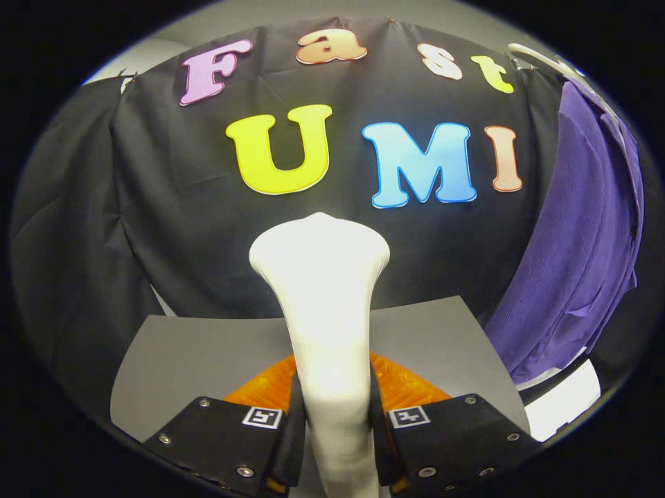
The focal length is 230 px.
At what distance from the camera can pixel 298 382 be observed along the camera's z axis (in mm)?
96

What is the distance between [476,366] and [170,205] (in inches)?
32.67

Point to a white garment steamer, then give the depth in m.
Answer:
[323, 297], 0.109 m

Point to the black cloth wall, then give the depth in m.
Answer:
[163,207], 0.554 m

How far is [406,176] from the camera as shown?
0.62 metres

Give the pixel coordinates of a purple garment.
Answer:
(579, 235)

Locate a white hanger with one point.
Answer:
(544,59)

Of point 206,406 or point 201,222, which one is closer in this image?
point 206,406

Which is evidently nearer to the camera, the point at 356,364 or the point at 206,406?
the point at 206,406

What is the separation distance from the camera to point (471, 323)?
0.26 meters

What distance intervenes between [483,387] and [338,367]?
0.22 m

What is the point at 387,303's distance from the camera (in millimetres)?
791

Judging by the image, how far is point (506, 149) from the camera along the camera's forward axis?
1.874 ft

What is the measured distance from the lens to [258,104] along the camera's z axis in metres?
0.50

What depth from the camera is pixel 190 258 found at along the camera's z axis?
2.071 feet

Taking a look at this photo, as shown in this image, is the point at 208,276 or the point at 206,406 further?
the point at 208,276

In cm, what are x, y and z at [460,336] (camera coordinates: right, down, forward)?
(17.1, 13.3, 24.7)

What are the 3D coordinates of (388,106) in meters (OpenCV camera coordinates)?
(0.163, -0.485, 0.530)

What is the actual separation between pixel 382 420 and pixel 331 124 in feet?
2.23

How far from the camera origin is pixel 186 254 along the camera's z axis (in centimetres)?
62.4

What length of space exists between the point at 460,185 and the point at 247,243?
0.71 m
